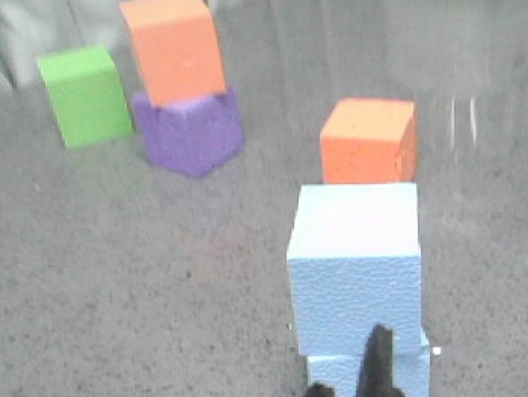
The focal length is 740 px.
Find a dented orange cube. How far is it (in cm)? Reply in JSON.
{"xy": [368, 135], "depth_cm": 52.5}
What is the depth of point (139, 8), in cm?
57.1
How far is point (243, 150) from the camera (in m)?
0.644
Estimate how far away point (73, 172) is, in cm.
62.8
